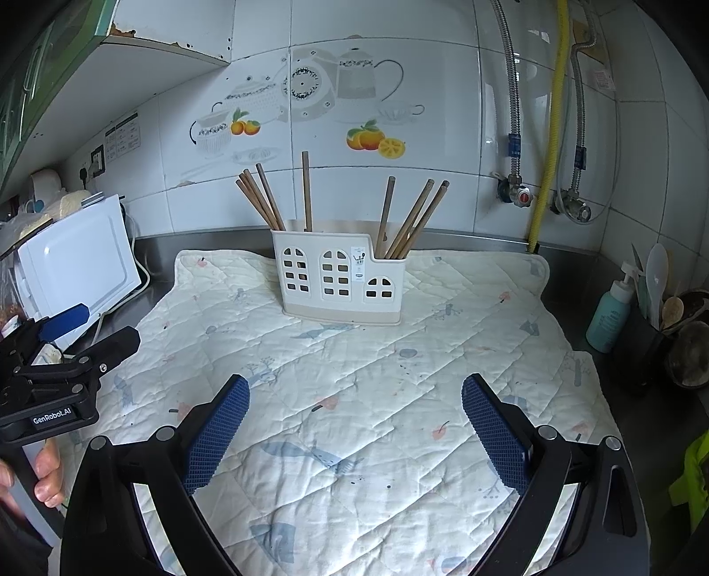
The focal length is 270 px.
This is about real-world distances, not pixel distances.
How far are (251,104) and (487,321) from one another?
567 mm

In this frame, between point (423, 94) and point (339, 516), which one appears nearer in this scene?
point (339, 516)

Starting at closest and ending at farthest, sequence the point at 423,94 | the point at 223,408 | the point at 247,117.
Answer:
the point at 223,408 < the point at 423,94 < the point at 247,117

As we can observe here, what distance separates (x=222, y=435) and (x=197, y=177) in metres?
0.570

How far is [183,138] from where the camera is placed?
0.416m

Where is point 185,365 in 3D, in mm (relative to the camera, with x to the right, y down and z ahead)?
(-239, 91, 326)

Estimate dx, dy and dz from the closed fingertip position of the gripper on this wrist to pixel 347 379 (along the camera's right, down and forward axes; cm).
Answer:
(-0.9, 5.7, 18.8)

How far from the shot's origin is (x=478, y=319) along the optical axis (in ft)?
1.362

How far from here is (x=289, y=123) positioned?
0.397 meters

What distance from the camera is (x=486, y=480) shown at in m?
0.190

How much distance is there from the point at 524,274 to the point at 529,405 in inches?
10.80

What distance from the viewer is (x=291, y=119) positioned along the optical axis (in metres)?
0.393

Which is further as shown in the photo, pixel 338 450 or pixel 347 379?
pixel 347 379

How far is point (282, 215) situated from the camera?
1.612 ft

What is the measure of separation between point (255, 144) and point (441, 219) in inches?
14.51

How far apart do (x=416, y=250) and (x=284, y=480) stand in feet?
1.303

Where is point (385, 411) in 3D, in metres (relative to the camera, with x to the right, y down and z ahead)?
(0.033, 0.119, 0.275)

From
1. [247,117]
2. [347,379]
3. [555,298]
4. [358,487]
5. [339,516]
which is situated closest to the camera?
[339,516]

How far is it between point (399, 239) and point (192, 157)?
0.468 meters

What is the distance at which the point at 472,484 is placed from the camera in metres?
0.191

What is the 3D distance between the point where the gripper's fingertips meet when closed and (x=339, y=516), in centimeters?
15.2

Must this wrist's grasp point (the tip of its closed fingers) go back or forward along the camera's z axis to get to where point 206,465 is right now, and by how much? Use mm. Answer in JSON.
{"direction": "back", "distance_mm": 67}

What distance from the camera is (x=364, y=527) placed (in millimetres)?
167

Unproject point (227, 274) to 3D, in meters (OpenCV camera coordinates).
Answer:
(-0.264, -0.056, 0.522)

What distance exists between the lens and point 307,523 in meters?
0.169

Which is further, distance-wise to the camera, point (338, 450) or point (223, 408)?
point (338, 450)

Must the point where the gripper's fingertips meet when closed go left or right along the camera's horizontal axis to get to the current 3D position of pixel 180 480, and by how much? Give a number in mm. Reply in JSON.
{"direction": "left", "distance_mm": 43}
